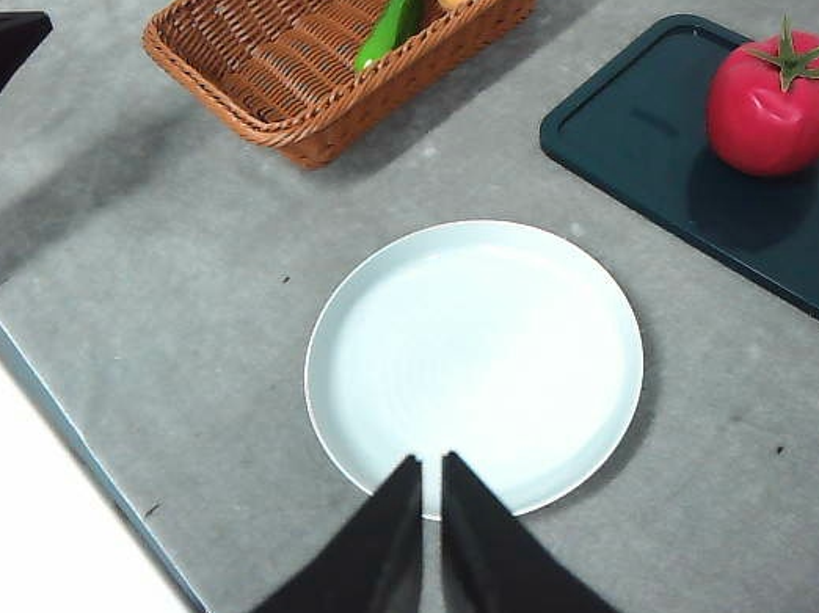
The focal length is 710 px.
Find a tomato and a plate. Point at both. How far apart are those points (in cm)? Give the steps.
Tomato: pixel (777, 99), depth ≈ 38.6 cm
Plate: pixel (474, 361), depth ≈ 40.2 cm
Difference in the image plane ≈ 21.7 cm
Depth difference = 40.2 - 38.6 = 1.6 cm
Distance = √(difference in the image plane² + depth difference²) = √(21.7² + 1.6²) = 21.8 cm
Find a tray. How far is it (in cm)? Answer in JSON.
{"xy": [793, 232], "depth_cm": 41.0}
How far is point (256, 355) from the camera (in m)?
0.434
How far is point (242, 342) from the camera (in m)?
0.440
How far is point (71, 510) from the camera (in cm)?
40.2
